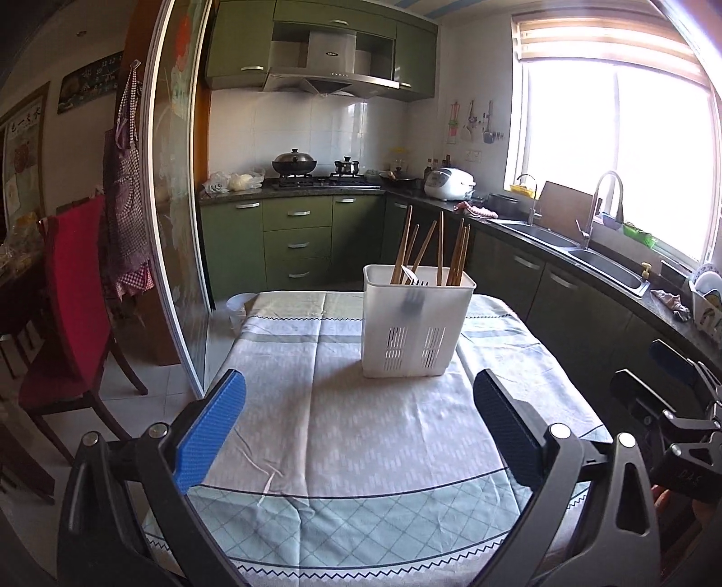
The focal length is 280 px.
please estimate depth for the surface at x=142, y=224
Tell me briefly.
83 cm.
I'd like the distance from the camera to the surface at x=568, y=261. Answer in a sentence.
Its depth is about 78 cm.
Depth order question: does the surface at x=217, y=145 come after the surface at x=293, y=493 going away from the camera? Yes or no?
yes
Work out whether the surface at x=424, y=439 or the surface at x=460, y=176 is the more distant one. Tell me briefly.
Farther: the surface at x=460, y=176
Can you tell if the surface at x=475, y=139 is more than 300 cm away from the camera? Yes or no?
no
